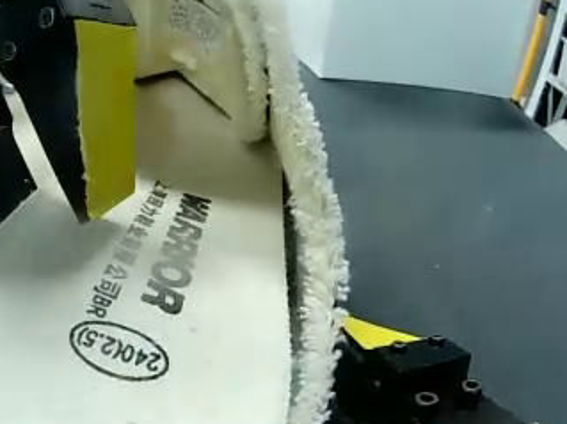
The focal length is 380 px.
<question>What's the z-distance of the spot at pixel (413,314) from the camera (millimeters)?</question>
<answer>approx. 146 mm</answer>
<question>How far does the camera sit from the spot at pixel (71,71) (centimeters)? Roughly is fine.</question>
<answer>approx. 6 cm</answer>
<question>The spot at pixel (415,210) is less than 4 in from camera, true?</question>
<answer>no</answer>
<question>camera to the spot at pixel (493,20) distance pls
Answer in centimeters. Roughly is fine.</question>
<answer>approx. 34 cm</answer>
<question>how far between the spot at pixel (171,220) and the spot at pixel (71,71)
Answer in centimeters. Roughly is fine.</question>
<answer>approx. 5 cm</answer>
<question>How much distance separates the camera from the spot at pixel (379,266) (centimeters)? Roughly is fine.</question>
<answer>approx. 16 cm</answer>
